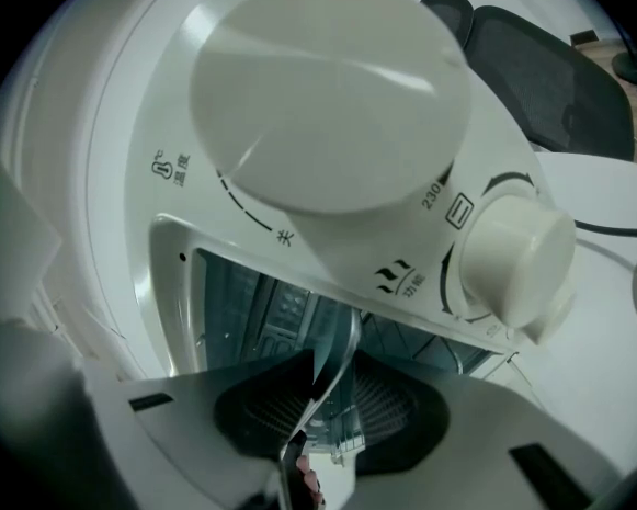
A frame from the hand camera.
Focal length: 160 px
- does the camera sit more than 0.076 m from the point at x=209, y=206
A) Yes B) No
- B) No
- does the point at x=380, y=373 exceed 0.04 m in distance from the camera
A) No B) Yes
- B) Yes
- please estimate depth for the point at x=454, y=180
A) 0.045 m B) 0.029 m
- B) 0.029 m
